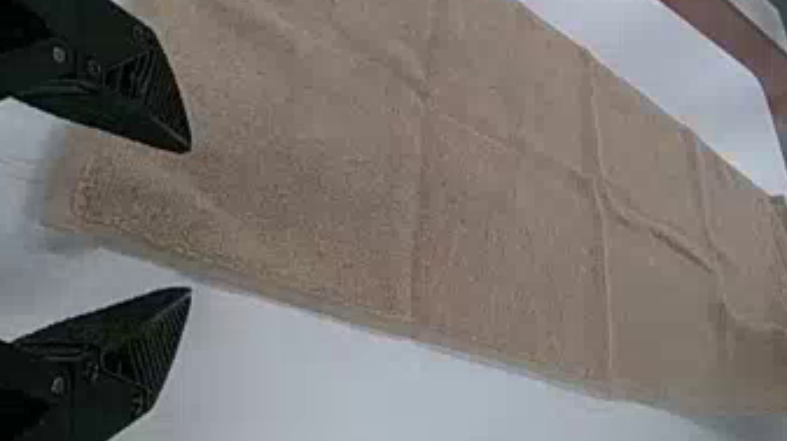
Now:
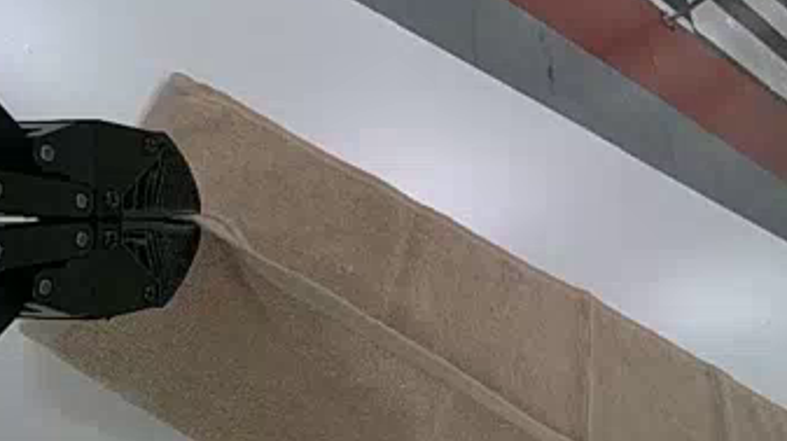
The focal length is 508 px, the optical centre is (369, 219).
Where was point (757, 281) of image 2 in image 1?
[725, 96]
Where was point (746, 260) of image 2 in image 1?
[715, 78]
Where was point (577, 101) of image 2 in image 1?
out of view
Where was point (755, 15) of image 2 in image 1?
out of view
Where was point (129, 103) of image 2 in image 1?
out of view
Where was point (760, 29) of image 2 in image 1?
out of view
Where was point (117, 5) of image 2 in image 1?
out of view
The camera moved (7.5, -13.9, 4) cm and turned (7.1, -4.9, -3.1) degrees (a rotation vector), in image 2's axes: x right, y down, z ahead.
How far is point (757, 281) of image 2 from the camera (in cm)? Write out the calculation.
In image 1: (725, 96)
Lens distortion: small
Without the rotation = (725, 96) rotated by (-7.1, 4.9, 3.1) degrees = (791, 176)
Shift in y = 176 - 281 = -105 px
Pixels from centre = 176 - 219 = -43 px
Depth = (focal length * move down - pixels from centre * move ahead) / shift = (508 * (-13.9) - (-43) * 4) / (-105) = (-7061.2 - (-172)) / (-105) = -6889.2 / (-105) = 65.6 cm
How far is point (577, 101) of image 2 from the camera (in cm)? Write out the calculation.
In image 1: out of view, so can't triangulate
Depth by eye: about 214.9 cm
